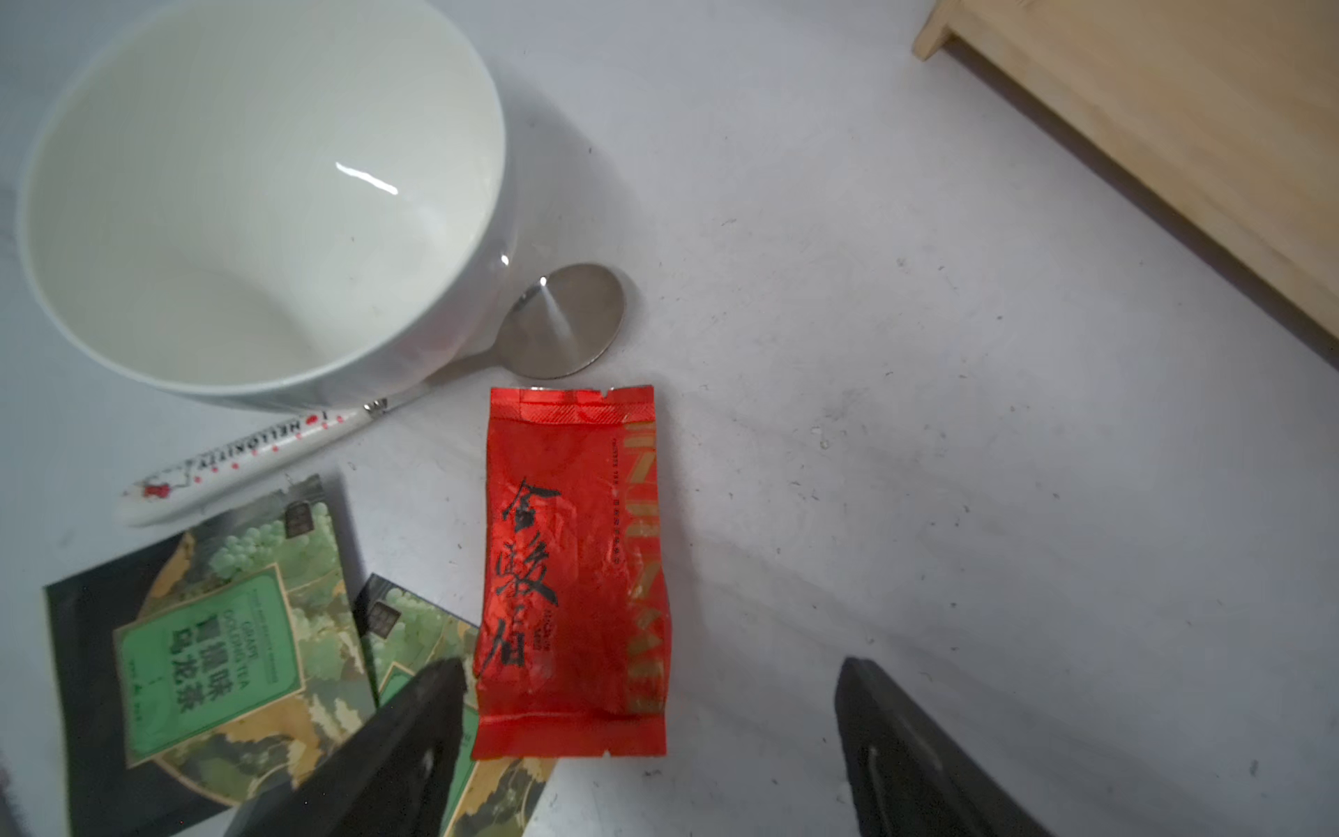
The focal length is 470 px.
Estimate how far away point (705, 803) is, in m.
0.141
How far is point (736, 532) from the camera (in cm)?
16.1
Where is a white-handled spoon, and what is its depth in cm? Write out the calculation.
Pixel: (549, 318)
Endpoints: (192, 509), (623, 292)
Apparent size = √((623 - 192)² + (509 - 292)²) = 483 px
Real size ≈ 16.1 cm
Depth = focal length × real size / apparent size = 470 × 16.1 / 483 = 15.7 cm
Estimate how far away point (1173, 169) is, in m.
0.174
